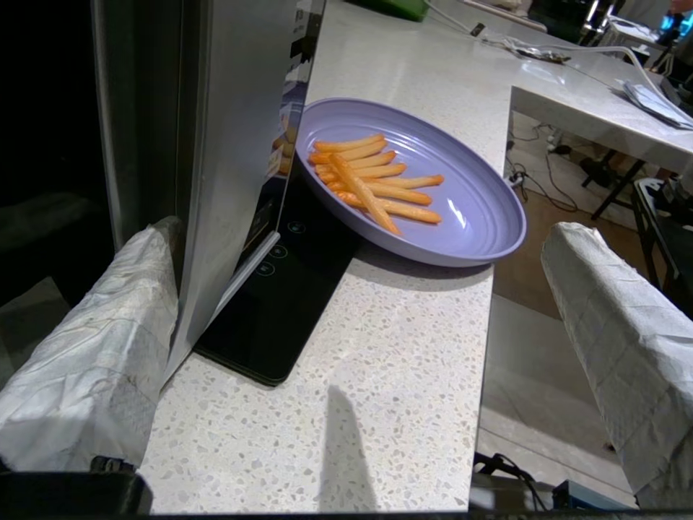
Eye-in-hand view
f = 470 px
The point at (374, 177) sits 38.2 cm from the camera.
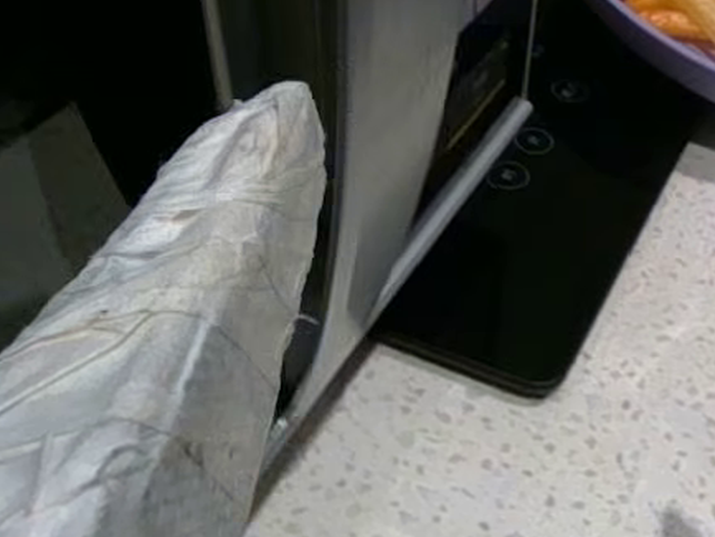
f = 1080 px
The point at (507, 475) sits 25.6 cm from the camera.
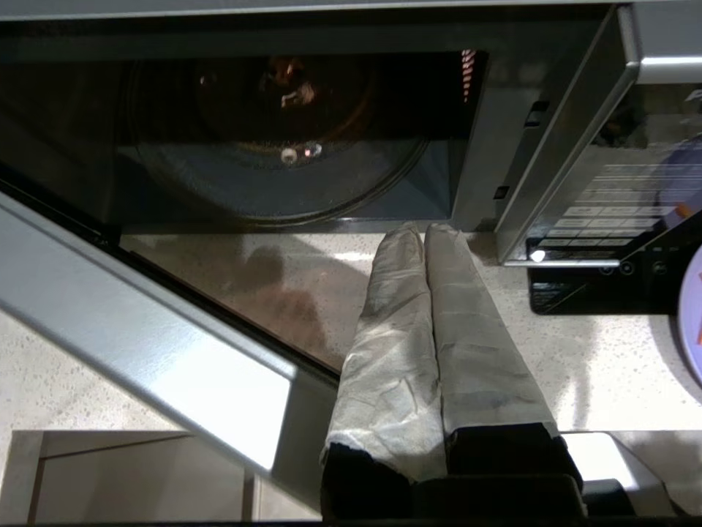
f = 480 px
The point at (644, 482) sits 89.8 cm from the camera.
